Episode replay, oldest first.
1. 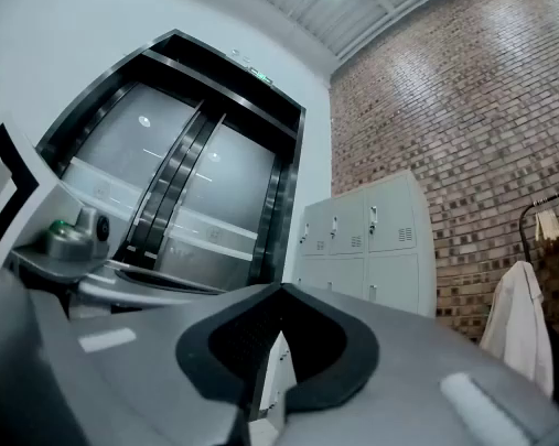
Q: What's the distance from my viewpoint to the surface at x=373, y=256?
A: Its depth is about 0.83 metres.
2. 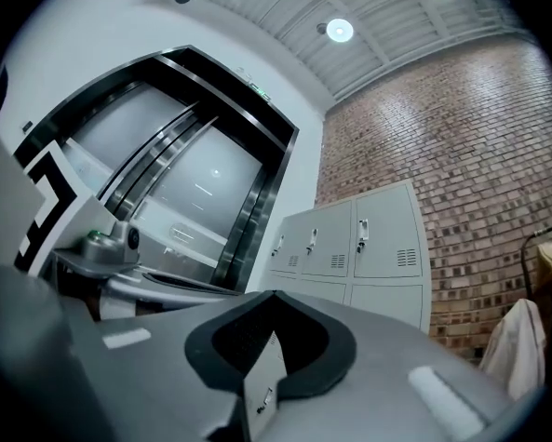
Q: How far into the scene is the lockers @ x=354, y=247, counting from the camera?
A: The depth is 0.58 metres.
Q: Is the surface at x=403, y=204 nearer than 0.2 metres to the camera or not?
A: No
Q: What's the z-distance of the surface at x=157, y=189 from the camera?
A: The surface at x=157, y=189 sits about 0.83 metres away.
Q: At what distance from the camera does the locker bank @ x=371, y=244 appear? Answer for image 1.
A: 0.86 metres from the camera.
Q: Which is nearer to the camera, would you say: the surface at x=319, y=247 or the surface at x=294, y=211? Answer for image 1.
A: I'd say the surface at x=319, y=247.
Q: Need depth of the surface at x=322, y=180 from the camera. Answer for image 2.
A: Maybe 1.72 metres.
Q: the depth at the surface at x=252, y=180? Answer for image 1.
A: I'd say 1.53 metres.
